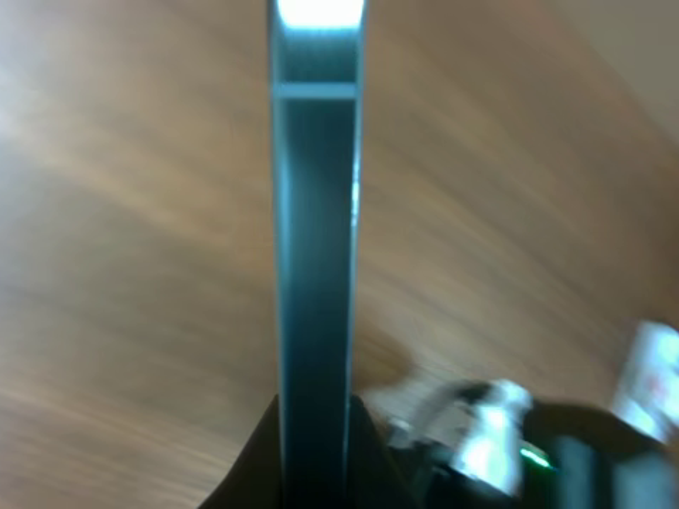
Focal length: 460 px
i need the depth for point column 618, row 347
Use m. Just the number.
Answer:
0.558
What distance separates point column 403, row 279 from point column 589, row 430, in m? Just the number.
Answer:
0.201
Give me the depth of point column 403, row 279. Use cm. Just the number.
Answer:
42.1
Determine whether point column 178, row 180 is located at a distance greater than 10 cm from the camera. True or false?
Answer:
True.
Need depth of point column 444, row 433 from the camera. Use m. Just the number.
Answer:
0.452
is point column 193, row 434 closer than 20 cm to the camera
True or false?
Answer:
False.
